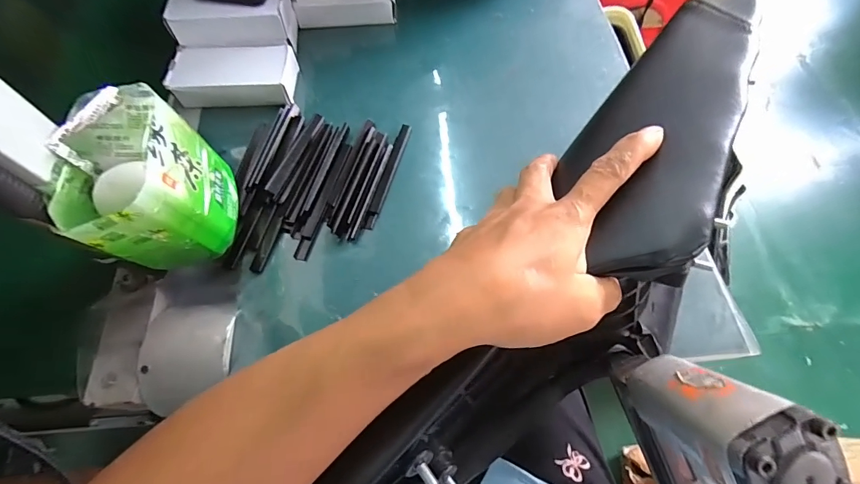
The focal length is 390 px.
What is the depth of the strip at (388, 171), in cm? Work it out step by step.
Edge pixels: (407, 124), (367, 229)
Real size ≈ 11.3 cm
Apparent size = √((407 - 367)² + (229 - 124)²) = 112 px
Distance from the camera = focal length × real size / apparent size = 390 × 11.3 / 112 = 39.3 cm
